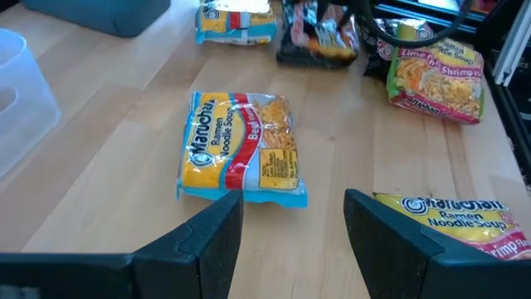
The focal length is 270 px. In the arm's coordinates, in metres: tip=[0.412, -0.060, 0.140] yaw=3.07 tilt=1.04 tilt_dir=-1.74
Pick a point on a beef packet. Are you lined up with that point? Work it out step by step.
Beef packet: pixel (319, 46)
Going straight down, the gripper lands at: (251, 284)
Gap right in the image ≈ 0.076 m
Gap up in the image ≈ 0.289 m
Image right, in the arm's axes = (cos(yaw), sin(yaw)) = (cos(3.07), sin(3.07)) = (-0.997, 0.072)
Image up, in the arm's axes = (-sin(yaw), cos(yaw)) = (-0.072, -0.997)
Move = gap right × image right + gap up × image up = 0.076 × (-0.997, 0.072) + 0.289 × (-0.072, -0.997) = (-0.097, -0.283) m
Target = tip + move = (0.412, -0.060) + (-0.097, -0.283) = (0.315, -0.343) m
Distance to move = √((-0.097)² + (-0.283)²) = 0.299 m
Lined up (within 0.02 m)? 0.299 ≥ 0.02, so no
